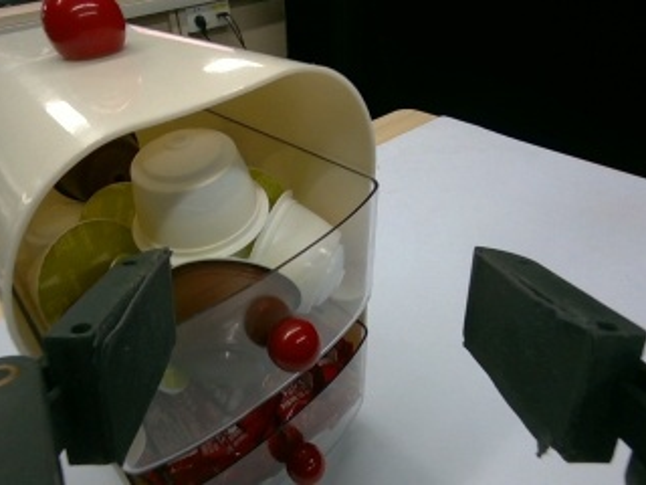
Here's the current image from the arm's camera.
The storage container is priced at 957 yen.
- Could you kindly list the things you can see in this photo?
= I can see a cream container with clear drawers, red round knobs, white and green capsules, red wrapped items, dark gripper fingers, a white tabletop and a wall socket with plugs.
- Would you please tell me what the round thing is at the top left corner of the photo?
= It is a shiny red ball-shaped knob on top of the container.
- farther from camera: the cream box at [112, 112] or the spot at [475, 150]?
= spot at [475, 150]
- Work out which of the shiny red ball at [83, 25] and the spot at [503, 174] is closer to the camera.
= shiny red ball at [83, 25]
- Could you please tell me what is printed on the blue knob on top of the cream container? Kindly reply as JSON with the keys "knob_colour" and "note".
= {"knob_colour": "red", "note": "The knob on top is red rather than blue, and no print is visible on it."}
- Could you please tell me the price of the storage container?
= 957 yen.
